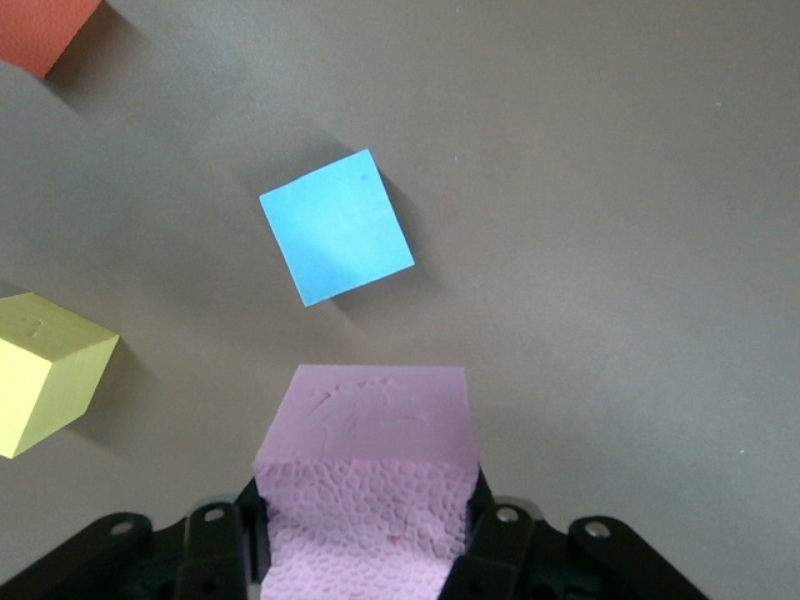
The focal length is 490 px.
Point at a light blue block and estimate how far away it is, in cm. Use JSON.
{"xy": [331, 219], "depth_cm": 24.0}
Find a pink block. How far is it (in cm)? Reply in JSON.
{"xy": [368, 456], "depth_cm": 12.4}
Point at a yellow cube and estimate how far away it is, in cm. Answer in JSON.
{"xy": [54, 350], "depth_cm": 25.8}
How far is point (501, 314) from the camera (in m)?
0.306
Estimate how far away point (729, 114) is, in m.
0.287
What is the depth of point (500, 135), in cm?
28.8
